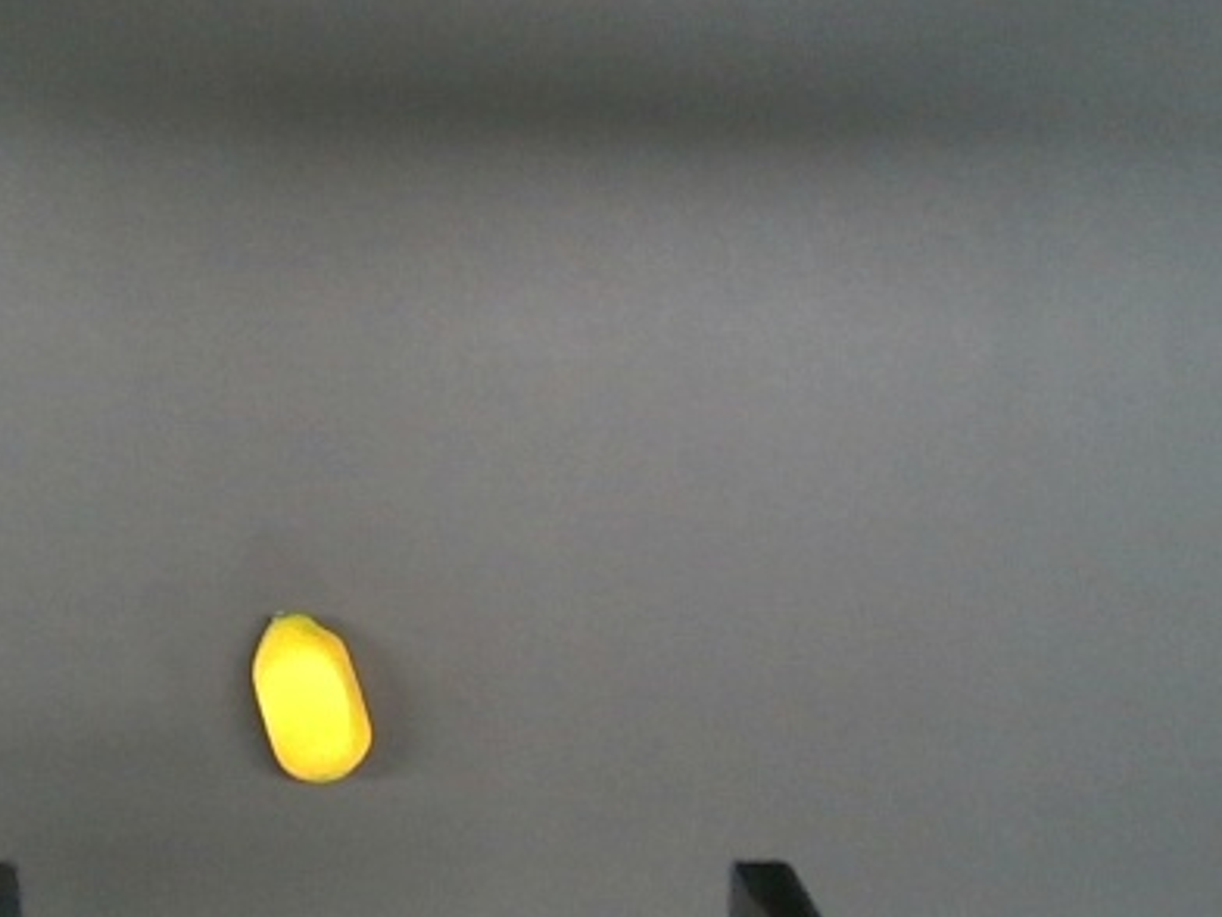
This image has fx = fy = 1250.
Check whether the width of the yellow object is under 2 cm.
no

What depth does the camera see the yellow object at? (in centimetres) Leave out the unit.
55.1

